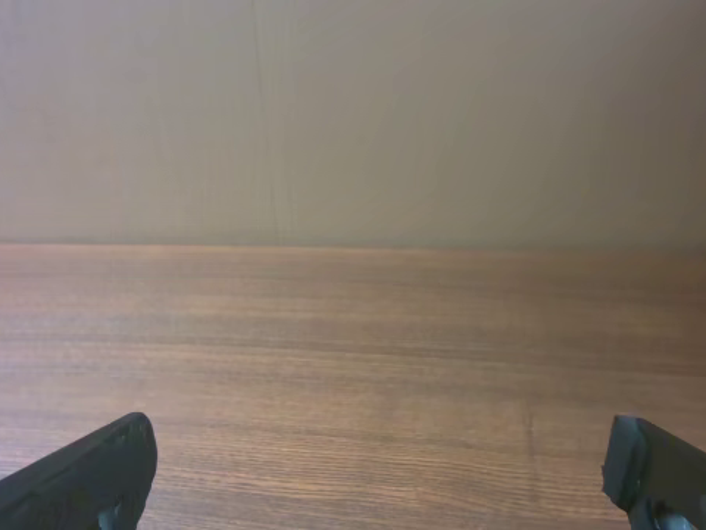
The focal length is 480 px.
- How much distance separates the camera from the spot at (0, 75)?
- 64.1 cm
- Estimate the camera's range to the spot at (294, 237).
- 67.9 cm
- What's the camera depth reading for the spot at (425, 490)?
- 30.0 cm
